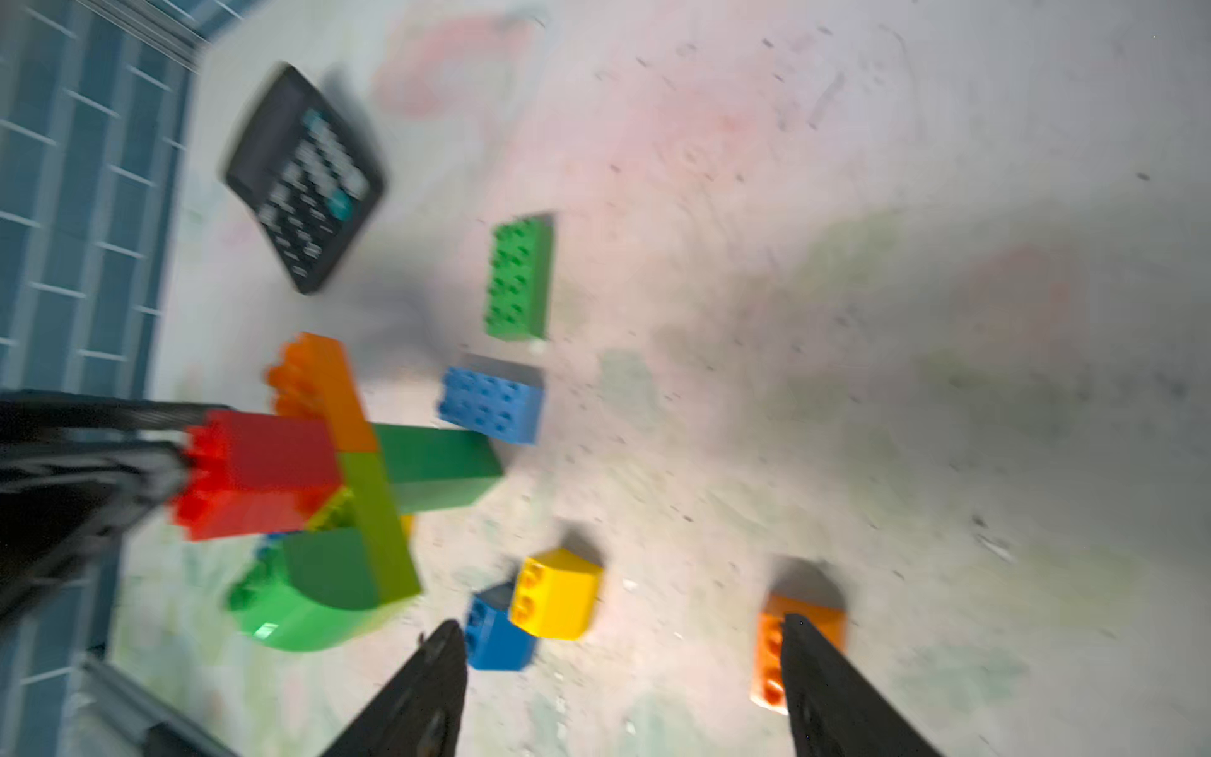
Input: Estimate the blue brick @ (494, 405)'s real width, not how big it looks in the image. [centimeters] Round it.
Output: approximately 3 centimeters
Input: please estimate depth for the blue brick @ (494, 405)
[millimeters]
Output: approximately 253 millimeters
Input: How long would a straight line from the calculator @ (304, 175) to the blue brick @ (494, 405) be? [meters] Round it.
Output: approximately 0.31 meters
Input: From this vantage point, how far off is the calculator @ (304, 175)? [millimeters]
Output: approximately 384 millimeters
